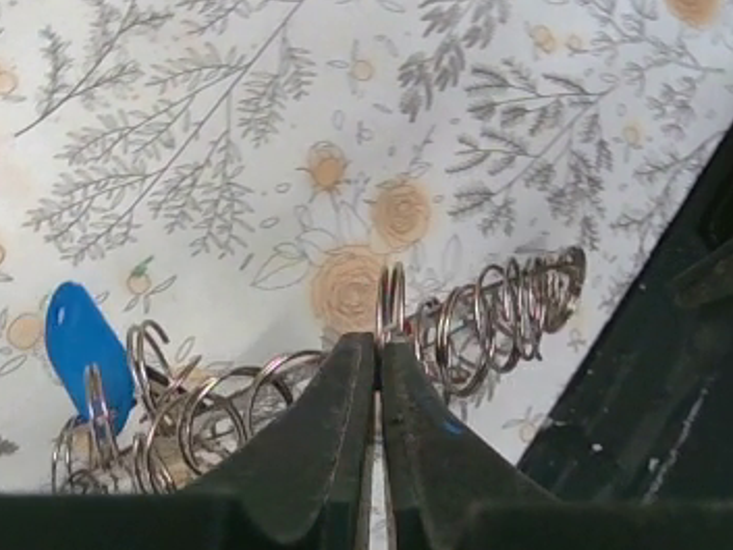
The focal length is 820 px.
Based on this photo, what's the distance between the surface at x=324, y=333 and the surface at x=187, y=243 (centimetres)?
~6.6cm
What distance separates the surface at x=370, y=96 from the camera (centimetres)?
~35.3cm
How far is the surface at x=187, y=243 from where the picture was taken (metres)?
~0.317m
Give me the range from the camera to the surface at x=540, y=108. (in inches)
~15.3in
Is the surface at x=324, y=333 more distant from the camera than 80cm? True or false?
False
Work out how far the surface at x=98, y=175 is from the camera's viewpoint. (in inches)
~12.0in
